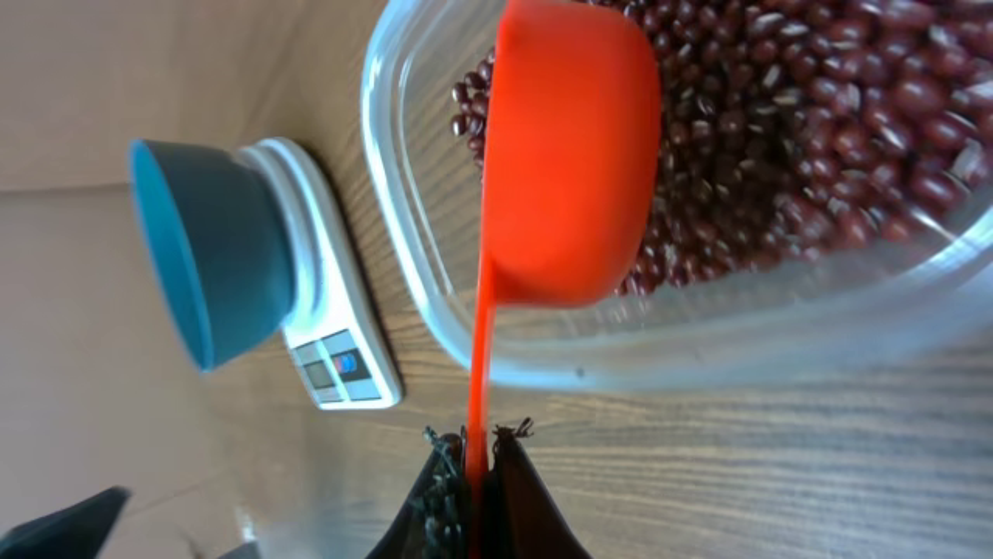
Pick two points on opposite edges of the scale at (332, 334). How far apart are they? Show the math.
True span ≈ 21.2 cm
Opposite edges: (263, 140), (359, 409)
Span in pixels = √((359 - 263)² + (409 - 140)²) = 286 px
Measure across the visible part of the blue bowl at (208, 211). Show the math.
True span ≈ 13.7 cm
Opposite edges: (184, 145), (253, 346)
Span in pixels = √((253 - 184)² + (346 - 145)²) = 213 px
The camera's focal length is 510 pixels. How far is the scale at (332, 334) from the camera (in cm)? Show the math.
Depth = focal length · true span / span in pixels = 510 · 21.2 / 286 = 37.8 cm
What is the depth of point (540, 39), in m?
0.091
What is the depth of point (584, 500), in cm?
24.2
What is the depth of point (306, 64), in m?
0.349
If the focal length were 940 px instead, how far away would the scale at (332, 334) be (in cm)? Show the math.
Depth = focal length · true span / span in pixels = 940 · 21.2 / 286 = 69.7 cm
